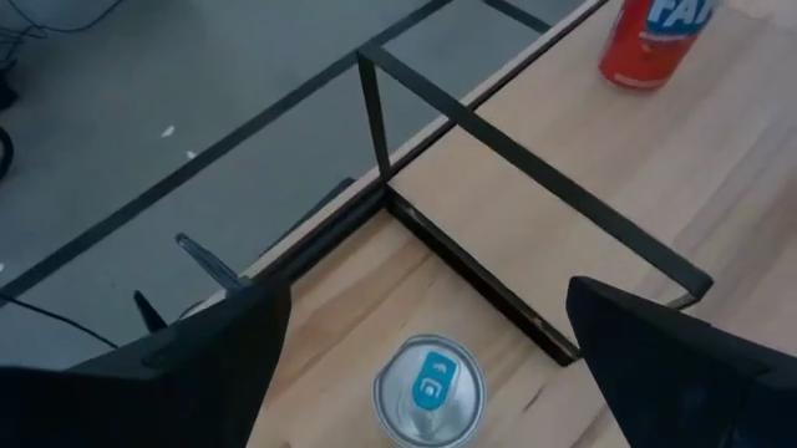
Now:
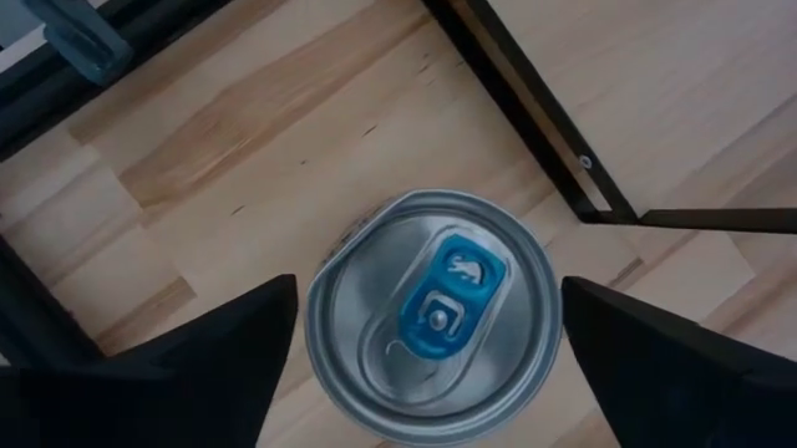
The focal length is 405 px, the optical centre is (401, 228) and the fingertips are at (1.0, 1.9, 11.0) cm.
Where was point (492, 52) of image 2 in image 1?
[470, 268]
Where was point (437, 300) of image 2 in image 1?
[427, 381]
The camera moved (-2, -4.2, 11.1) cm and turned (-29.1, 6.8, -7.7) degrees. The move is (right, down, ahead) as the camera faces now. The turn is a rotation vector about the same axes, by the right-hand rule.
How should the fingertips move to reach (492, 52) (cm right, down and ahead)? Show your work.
In image 1: (470, 268)
Lens distortion: small
Corrected for the turn = (470, 268) rotated by (29.1, -6.8, 7.7) degrees = (432, 60)
Disparity in x = 432 − 492 = -60 px
Pixels from centre = 432 − 401 = 31 px
Depth = (focal length × move right − pixels from centre × move ahead) / disparity = (405 × (-2) − 31 × 11.1) / (-60) = (-810 − 344.1) / (-60) = -1154.1 / (-60) = 19.2 cm
Right of the camera = (x − centre x) × depth / focal length = (492 − 401) × 19.2 / 405 = 4.3 cm
Down from the camera = (y − centre y) × depth / focal length = (52 − 228) × 19.2 / 405 = -8.3 cm
Offset = (right, down, depth) − fingertips = (4.3, -8.3, 19.2) − (1.0, 1.9, 11.0) = (3.3, -10.2, 8.2) cm
Between the fingers? no
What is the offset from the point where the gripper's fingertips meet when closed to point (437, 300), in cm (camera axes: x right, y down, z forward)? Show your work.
In image 1: (427, 381)
Lens distortion: small
Corrected for the turn = (427, 381) rotated by (29.1, -6.8, 7.7) degrees = (372, 167)
Disparity in y = 167 − 300 = -133 px
Pixels from centre = 167 − 228 = -61 px
Depth = (focal length × move down − pixels from centre × move ahead) / disparity = (405 × (-4.2) − (-61) × 11.1) / (-133) = (-1701 − (-677.1)) / (-133) = -1023.9 / (-133) = 7.7 cm
Right of the camera = (x − centre x) × depth / focal length = (437 − 401) × 7.7 / 405 = 0.7 cm
Down from the camera = (y − centre y) × depth / focal length = (300 − 228) × 7.7 / 405 = 1.4 cm
Offset = (right, down, depth) − fingertips = (0.7, 1.4, 7.7) − (1.0, 1.9, 11.0) = (-0.3, -0.5, -3.3) cm
Between the fingers? maybe
